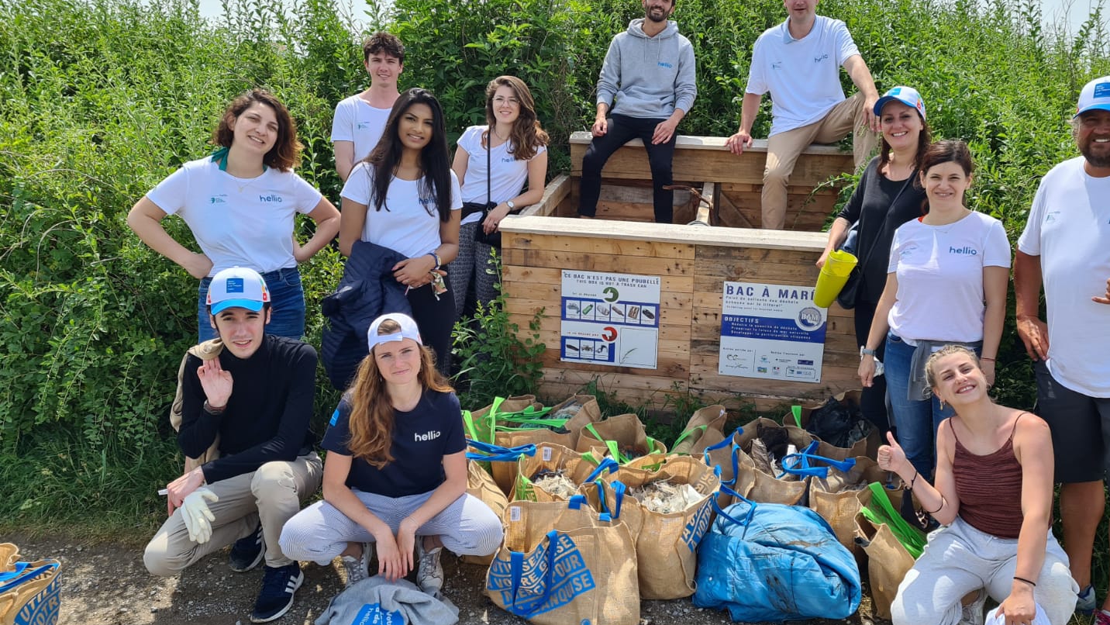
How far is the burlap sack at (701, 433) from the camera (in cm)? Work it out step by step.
Edges: (721, 405), (688, 455)
Physical size ≈ 33.0 cm
Apparent size = sqrt((721 - 688)^2 + (455 - 405)^2) = 60 px
Focal length ≈ 870 px
Depth = focal length * physical size / apparent size = 870 * 33.0 / 60 = 478.5 cm
